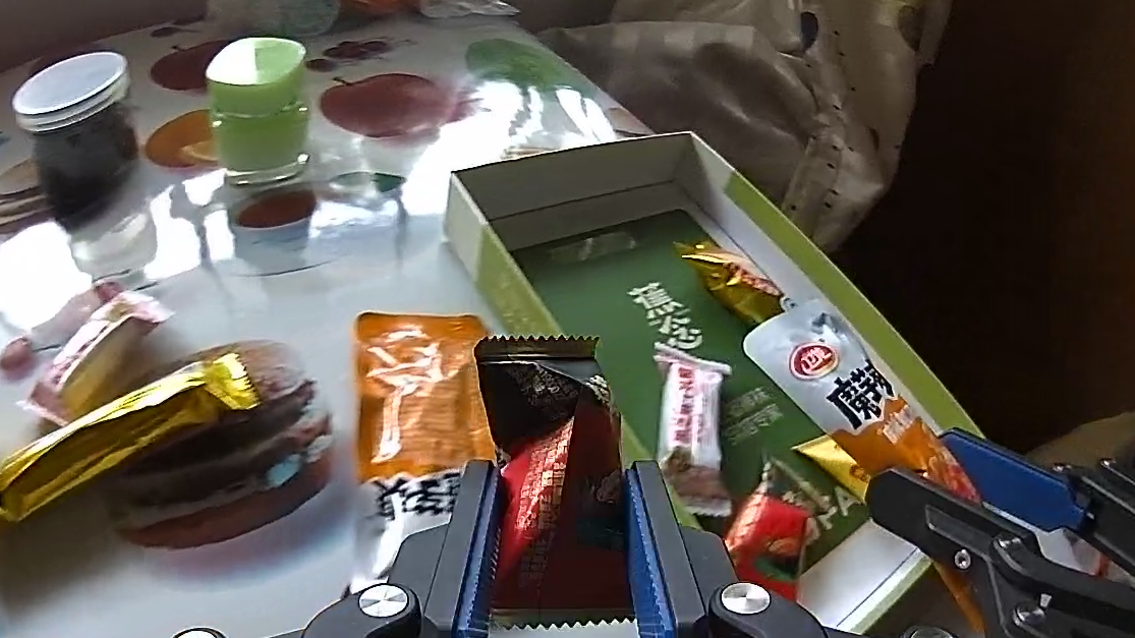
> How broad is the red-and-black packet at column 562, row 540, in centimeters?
2.2 cm
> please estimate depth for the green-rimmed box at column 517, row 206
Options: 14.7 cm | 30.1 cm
30.1 cm
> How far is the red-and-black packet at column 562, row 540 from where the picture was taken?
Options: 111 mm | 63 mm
111 mm
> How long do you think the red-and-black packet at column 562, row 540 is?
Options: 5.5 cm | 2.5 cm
5.5 cm
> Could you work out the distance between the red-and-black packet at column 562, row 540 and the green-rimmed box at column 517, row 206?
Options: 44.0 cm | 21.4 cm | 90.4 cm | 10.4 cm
21.4 cm
